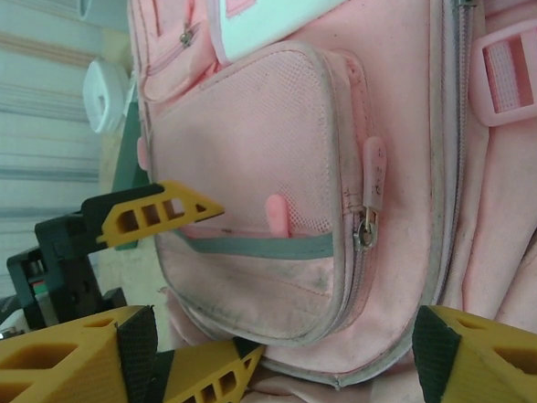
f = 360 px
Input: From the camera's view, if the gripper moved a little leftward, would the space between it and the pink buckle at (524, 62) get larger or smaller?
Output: larger
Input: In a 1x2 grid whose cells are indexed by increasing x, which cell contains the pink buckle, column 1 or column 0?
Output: column 1
